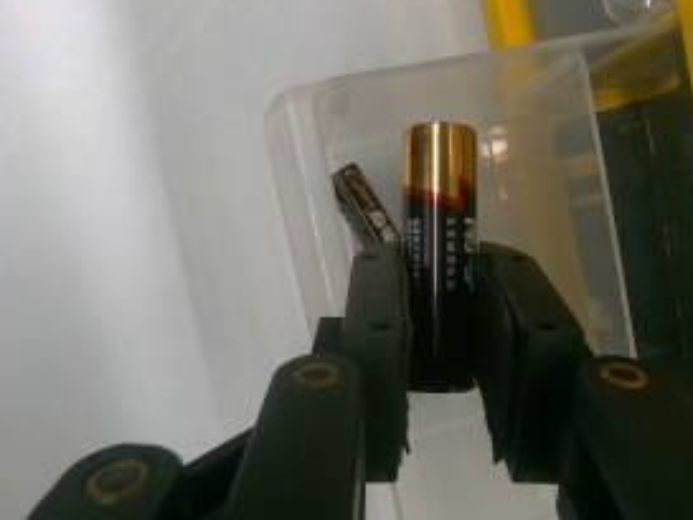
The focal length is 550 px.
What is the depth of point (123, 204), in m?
0.214
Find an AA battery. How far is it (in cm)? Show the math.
Location: (450, 333)
Edges: (407, 257), (473, 257)
Apparent size = 473 − 407 = 66 px
Actual size ≈ 1.2 cm
Depth = focal length × actual size / apparent size = 550 × 1.2 / 66 = 10.0 cm
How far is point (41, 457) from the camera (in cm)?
21.3
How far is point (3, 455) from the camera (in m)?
0.211
